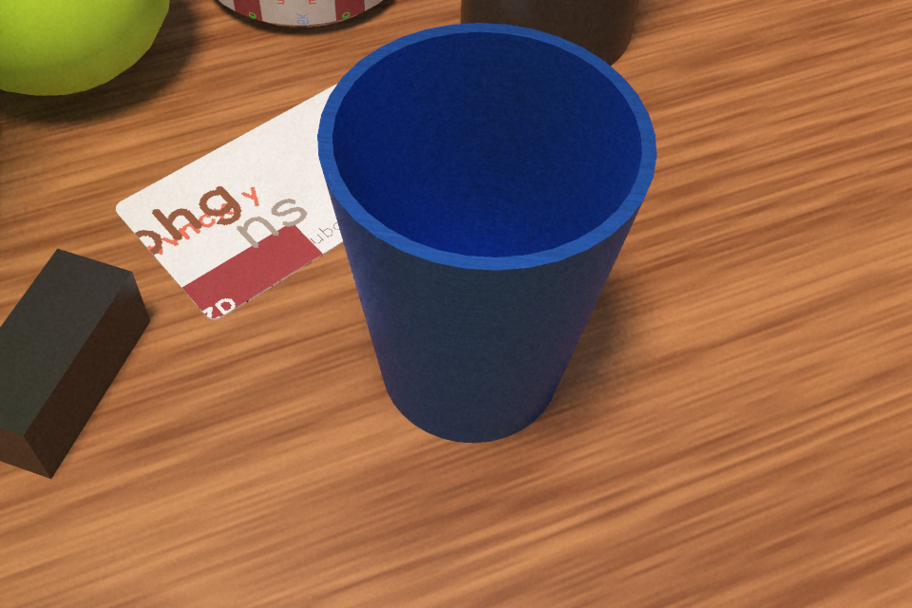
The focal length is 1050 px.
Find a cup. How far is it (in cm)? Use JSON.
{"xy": [488, 186], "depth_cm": 26.4}
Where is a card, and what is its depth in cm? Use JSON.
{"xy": [241, 213], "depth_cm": 31.2}
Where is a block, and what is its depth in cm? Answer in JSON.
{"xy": [63, 356], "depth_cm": 25.5}
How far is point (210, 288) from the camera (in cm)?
29.5
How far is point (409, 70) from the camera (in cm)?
23.3
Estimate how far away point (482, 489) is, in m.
0.263
